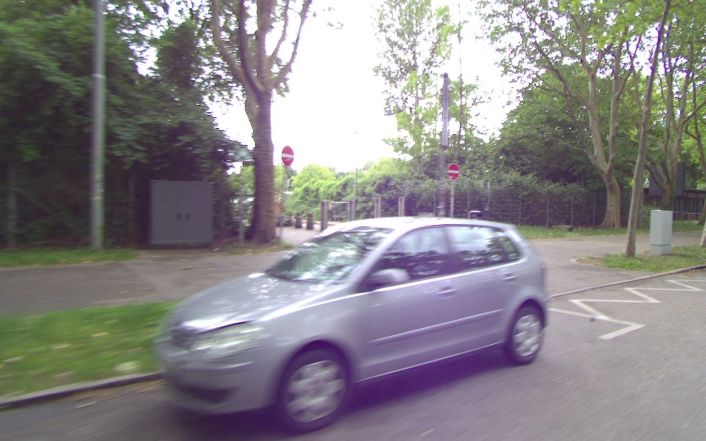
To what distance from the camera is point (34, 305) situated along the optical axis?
22.6ft

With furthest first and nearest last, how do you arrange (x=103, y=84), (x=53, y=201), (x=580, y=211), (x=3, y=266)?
1. (x=580, y=211)
2. (x=103, y=84)
3. (x=53, y=201)
4. (x=3, y=266)

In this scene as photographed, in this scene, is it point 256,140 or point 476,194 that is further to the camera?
point 476,194

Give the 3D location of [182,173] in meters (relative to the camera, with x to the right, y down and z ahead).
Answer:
(-5.00, -1.34, 15.09)

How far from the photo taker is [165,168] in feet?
45.0

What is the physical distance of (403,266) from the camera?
5817mm

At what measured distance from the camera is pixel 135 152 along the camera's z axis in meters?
12.4

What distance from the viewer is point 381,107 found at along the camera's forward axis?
47661mm

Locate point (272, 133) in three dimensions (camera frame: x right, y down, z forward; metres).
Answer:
(-2.27, -2.40, 14.34)

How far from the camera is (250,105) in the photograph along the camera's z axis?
15258 mm

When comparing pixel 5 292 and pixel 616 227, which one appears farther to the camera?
pixel 616 227

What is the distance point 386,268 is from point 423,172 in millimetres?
22881

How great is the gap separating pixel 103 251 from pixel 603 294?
1043cm

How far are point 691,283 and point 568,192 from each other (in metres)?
18.4

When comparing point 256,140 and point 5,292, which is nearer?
point 5,292

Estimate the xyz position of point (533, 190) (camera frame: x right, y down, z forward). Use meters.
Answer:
(9.45, -1.50, 25.18)

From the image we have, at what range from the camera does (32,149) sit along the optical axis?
39.8 feet

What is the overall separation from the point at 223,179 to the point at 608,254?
467 inches

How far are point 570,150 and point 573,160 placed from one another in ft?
3.63

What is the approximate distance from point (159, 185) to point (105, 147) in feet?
5.03

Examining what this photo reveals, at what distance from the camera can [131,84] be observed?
16350mm

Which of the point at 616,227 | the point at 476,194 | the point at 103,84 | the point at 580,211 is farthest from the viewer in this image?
the point at 580,211

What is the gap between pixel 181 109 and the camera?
46.5 ft
